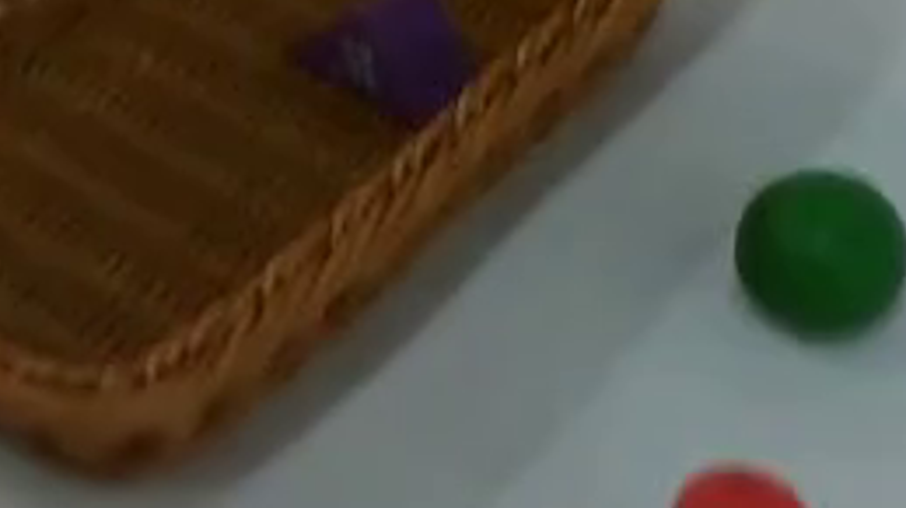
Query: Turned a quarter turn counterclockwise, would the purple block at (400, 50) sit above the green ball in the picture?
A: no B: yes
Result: A
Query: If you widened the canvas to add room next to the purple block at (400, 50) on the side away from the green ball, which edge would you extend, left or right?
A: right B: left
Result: B
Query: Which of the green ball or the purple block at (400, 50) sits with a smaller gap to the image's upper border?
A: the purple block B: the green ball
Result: A
